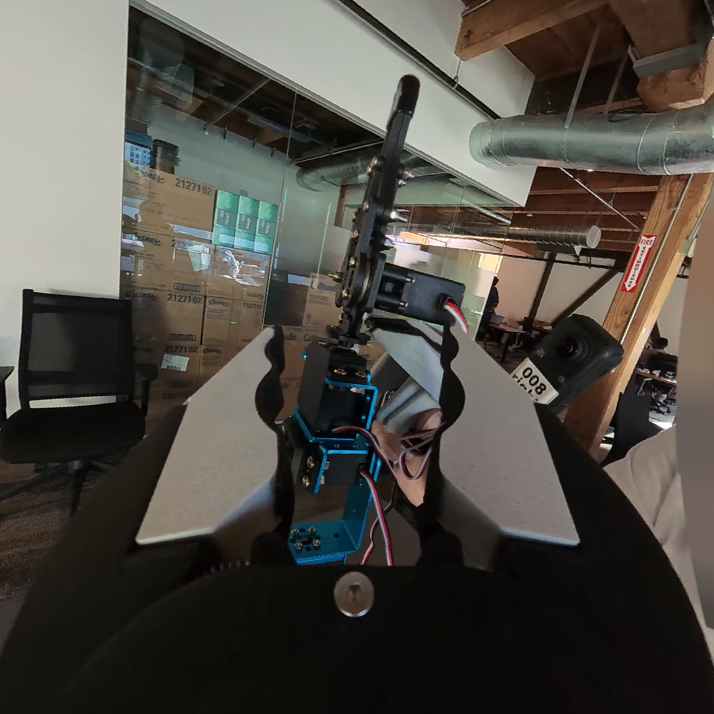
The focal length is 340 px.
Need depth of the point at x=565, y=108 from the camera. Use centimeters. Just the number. 294
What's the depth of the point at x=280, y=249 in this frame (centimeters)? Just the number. 251
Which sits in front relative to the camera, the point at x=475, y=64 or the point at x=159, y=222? point at x=159, y=222
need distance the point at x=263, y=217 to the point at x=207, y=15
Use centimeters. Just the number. 101
